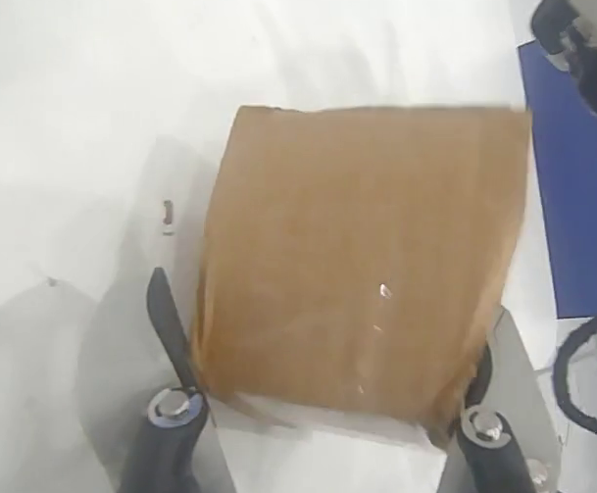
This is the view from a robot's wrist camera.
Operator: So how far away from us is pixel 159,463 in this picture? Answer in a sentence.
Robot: Pixel 159,463 lies at roughly 83 millimeters from the camera.
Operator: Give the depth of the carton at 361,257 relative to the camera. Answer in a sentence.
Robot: The distance from the camera to the carton at 361,257 is 109 millimeters.
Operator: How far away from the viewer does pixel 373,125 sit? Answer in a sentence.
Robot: The depth of pixel 373,125 is 122 millimeters.
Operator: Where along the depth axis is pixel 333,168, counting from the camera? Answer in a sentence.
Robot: From where the picture was taken, pixel 333,168 is about 119 millimeters away.
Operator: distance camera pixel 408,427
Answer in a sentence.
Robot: The scene depth at pixel 408,427 is 105 millimeters.
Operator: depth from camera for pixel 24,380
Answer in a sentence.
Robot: From the lens, pixel 24,380 is about 118 millimeters away.
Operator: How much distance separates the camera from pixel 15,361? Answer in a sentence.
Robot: Relative to the camera, pixel 15,361 sits at a depth of 118 millimeters.
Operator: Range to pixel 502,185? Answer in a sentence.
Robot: Relative to the camera, pixel 502,185 sits at a depth of 105 millimeters.
